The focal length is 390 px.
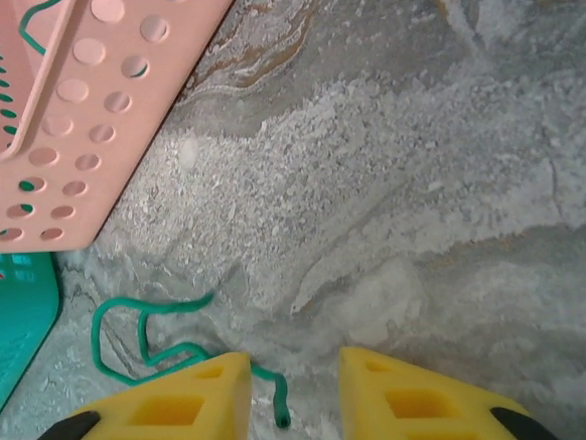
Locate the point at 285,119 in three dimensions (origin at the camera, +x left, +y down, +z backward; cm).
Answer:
(0.2, -3.0, -11.7)

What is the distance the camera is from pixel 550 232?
2.86 inches

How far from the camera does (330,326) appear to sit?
10.2cm

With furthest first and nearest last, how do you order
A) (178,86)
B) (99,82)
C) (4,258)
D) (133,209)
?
1. (4,258)
2. (133,209)
3. (178,86)
4. (99,82)

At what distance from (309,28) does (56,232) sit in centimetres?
13.9

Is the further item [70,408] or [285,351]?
[70,408]

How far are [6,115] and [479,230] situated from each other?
0.858ft

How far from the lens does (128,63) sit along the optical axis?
13.1 centimetres

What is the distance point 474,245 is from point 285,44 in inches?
3.16

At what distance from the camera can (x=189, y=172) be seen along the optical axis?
14.7 cm

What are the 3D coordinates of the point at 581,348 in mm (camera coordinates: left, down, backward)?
(-51, 23, -68)

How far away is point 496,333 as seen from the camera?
7.7 cm

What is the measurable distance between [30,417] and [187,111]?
22.2 cm

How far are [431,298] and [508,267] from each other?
0.02 metres

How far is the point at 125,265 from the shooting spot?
6.84 inches

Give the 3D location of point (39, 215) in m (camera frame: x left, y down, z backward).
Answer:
(0.103, -0.002, -0.157)

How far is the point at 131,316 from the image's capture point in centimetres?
16.8

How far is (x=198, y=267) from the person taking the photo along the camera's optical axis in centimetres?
14.0

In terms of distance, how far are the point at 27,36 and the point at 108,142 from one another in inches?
7.88

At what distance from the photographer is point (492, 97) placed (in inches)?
3.17

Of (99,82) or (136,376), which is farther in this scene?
(136,376)

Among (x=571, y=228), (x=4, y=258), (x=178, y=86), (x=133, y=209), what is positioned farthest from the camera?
(x=4, y=258)

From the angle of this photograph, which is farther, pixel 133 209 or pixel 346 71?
pixel 133 209
